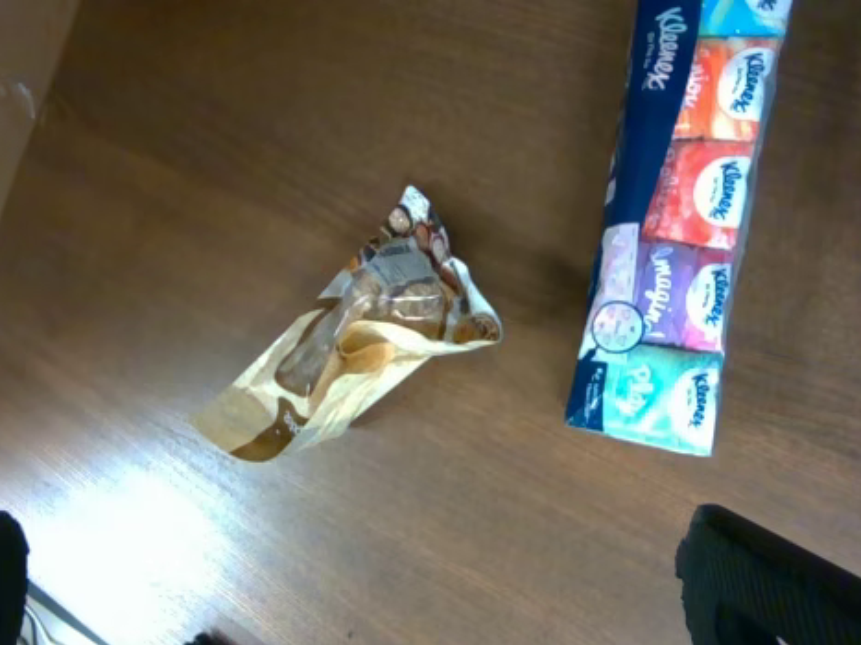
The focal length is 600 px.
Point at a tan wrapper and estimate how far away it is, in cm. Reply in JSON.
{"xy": [402, 312], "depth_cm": 36.2}
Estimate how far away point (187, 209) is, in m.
0.48
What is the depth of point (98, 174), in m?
0.52
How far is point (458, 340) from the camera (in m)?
0.34
